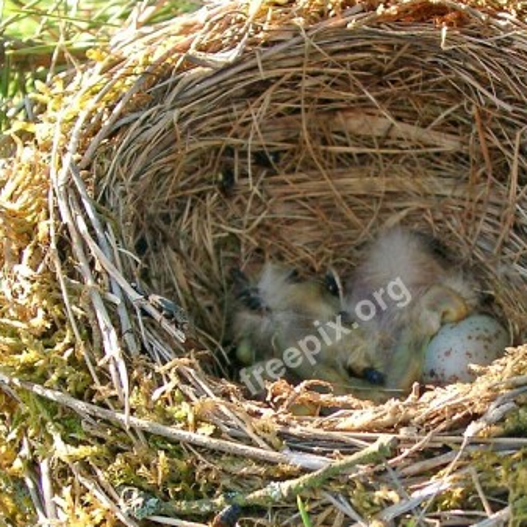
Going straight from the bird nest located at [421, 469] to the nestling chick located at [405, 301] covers 10cm.
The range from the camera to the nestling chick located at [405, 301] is 38cm.
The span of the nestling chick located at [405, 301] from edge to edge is 3cm.
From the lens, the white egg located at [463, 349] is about 37cm away.
